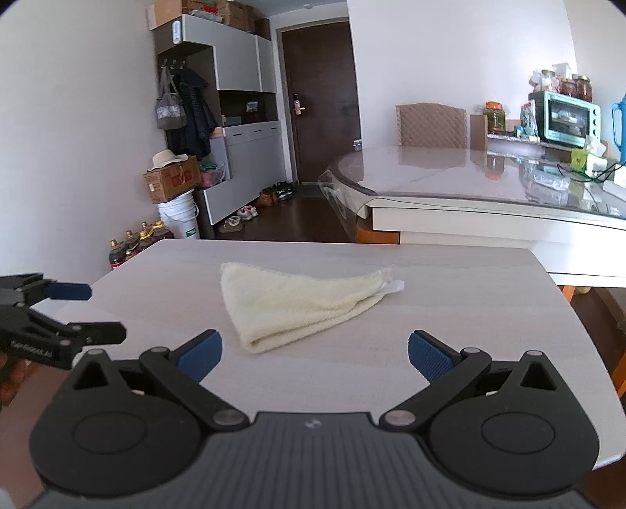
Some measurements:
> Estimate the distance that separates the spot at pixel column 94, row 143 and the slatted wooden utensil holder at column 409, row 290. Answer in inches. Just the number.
Not in this picture.
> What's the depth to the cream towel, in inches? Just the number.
12.8
